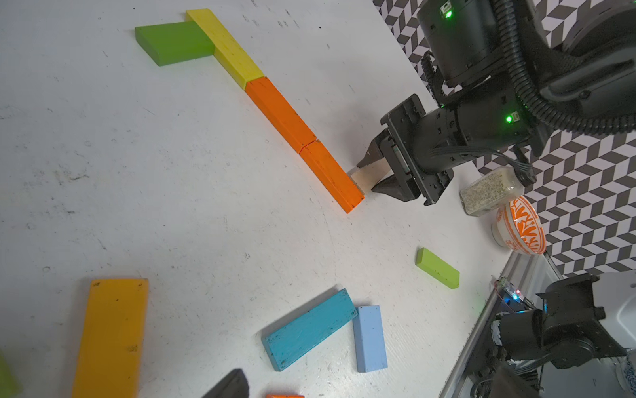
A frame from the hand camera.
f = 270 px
Tell me if pixel column 133, row 283 is beyond 100 millimetres from the camera. Reply YES or NO.
=> YES
Tell me if pixel column 501, row 244 is beyond 300 millimetres from the camera. Reply YES or NO.
=> YES
Tell me if pixel column 342, row 281 is beyond 600 millimetres from the camera. Reply YES or NO.
=> NO
Tell me if pixel column 458, row 102 is beyond 500 millimetres from the camera. Reply YES or NO.
=> NO
Tell me if pixel column 505, row 296 is beyond 900 millimetres from the camera. Reply YES or NO.
=> NO
Tell me if pixel column 278, row 11 is beyond 600 millimetres from the camera. Reply YES or NO.
=> NO
